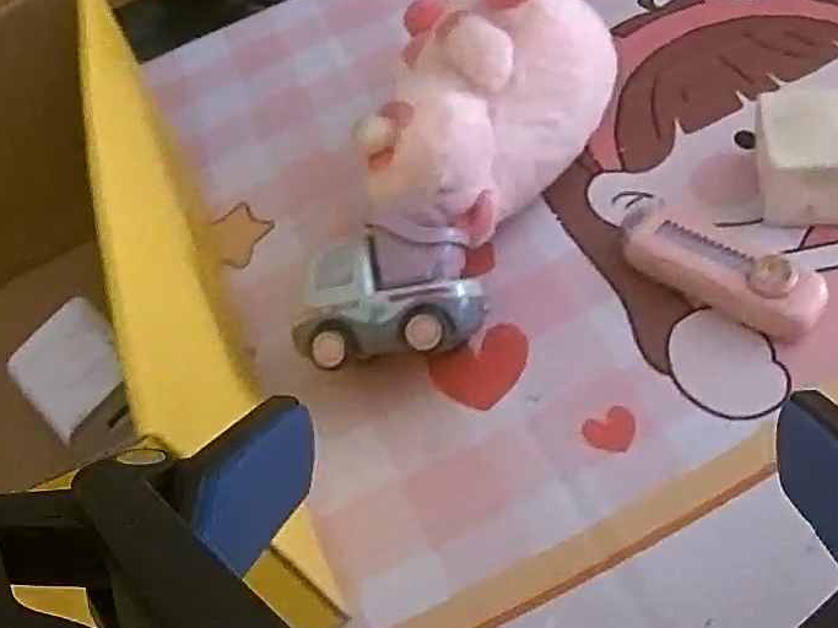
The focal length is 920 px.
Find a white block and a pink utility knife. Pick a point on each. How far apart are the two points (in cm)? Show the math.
White block: pixel (834, 140), depth ≈ 30.7 cm
Pink utility knife: pixel (724, 281), depth ≈ 29.4 cm
Gap across the image ≈ 6.3 cm
Depth gap = 30.7 - 29.4 = 1.3 cm
Distance = √(gap across the image² + depth gap²) = √(6.3² + 1.3²) = 6.4 cm
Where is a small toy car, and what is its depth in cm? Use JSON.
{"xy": [387, 306], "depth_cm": 27.2}
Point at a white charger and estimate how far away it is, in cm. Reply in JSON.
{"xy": [68, 367], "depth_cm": 28.6}
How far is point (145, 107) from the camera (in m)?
0.320
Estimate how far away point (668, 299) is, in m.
0.311
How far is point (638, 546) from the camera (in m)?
0.252
